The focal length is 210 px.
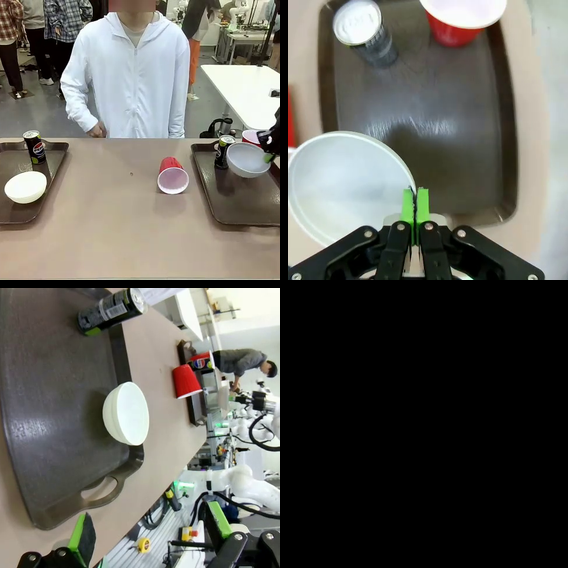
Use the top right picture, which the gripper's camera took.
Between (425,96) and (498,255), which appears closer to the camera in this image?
(498,255)

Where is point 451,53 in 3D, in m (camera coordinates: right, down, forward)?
(0.037, -0.129, 0.297)

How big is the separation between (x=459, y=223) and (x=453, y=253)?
220 mm

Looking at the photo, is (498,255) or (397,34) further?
(397,34)

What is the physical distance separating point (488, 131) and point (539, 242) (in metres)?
0.242

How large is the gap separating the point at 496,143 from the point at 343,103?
0.242 metres

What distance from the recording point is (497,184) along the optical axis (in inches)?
12.46

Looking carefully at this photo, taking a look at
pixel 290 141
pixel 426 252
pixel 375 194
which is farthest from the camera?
pixel 290 141

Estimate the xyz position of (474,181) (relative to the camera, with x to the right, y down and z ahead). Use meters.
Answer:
(0.072, 0.063, 0.316)

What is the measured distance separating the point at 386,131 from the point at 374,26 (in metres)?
0.160

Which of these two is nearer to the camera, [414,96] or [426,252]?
[426,252]

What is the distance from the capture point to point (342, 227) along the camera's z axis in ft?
0.577

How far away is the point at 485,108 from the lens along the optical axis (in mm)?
306

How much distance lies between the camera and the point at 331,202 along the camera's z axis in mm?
174

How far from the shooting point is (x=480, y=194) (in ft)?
1.043

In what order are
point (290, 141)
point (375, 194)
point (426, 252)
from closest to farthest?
point (426, 252) < point (375, 194) < point (290, 141)

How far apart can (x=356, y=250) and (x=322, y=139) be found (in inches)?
3.75

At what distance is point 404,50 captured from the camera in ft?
0.974

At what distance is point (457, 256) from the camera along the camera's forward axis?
0.098m

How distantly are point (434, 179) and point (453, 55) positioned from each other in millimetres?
188

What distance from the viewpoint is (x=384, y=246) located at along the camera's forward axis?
95mm

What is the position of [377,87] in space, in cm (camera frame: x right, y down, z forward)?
(-7.5, -7.9, 30.2)

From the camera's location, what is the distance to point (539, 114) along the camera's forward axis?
310 mm
